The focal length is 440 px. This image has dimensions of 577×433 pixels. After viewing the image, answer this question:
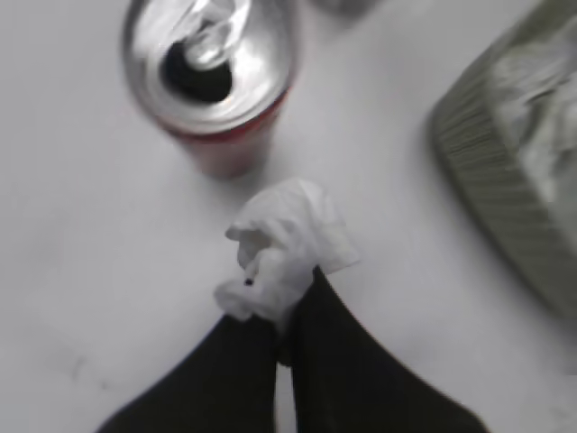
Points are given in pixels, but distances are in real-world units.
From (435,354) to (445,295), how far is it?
3.6 centimetres

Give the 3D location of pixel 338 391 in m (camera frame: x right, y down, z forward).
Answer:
(0.007, 0.027, 0.064)

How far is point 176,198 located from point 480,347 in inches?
8.13

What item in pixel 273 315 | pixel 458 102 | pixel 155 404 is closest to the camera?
pixel 155 404

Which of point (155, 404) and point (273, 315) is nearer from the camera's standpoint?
point (155, 404)

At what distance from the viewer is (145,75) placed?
0.468 ft

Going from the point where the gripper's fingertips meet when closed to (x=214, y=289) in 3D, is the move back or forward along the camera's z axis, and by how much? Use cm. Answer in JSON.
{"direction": "forward", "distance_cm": 14.7}

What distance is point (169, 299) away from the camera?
0.268m

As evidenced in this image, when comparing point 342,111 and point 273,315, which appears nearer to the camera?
point 273,315

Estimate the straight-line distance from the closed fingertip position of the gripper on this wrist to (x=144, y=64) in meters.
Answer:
0.085

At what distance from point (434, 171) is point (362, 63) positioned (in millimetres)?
80

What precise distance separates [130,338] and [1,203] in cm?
11.2

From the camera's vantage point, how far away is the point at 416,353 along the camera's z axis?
26.8 cm

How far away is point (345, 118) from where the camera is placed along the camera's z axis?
273 millimetres

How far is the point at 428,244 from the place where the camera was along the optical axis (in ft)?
0.892

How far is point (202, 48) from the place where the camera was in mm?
141

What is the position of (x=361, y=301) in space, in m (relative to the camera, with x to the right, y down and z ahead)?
(0.043, 0.062, 0.270)

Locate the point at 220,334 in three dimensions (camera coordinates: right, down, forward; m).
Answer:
(-0.013, 0.025, 0.082)

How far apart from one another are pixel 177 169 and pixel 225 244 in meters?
0.055

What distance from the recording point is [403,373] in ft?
0.228

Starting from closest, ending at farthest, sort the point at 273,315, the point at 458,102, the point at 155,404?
1. the point at 155,404
2. the point at 273,315
3. the point at 458,102

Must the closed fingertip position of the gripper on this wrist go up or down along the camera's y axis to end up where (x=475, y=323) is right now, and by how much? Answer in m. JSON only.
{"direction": "down", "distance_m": 0.050}

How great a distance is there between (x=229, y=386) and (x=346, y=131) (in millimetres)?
223

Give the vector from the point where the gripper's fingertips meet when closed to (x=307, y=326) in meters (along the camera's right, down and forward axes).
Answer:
(0.004, -0.002, -0.037)

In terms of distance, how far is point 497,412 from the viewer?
0.271m

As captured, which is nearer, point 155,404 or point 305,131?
point 155,404

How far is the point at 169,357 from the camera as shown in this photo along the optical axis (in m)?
0.267
